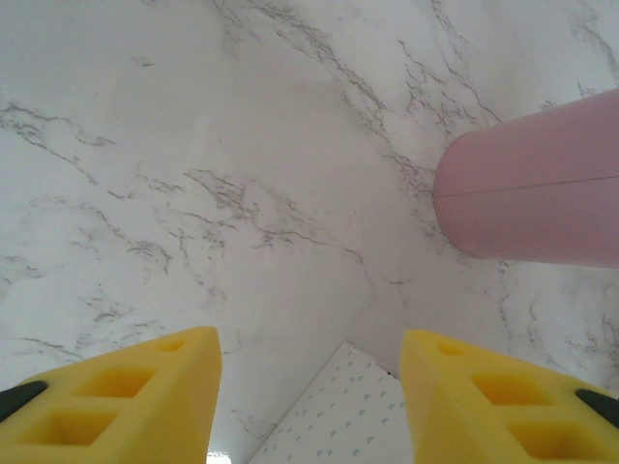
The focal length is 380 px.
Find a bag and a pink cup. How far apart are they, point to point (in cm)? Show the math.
Bag: at (338, 416), depth ~ 21.0 cm
Pink cup: at (532, 203), depth ~ 21.7 cm
Gap in the image plane ~ 16.4 cm
Depth gap = 21.7 - 21.0 = 0.7 cm
Distance = sqrt(gap in the image plane**2 + depth gap**2) = sqrt(16.4**2 + 0.7**2) = 16.4 cm
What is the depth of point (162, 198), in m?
0.22
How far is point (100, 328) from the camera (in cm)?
21.1
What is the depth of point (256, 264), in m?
0.24
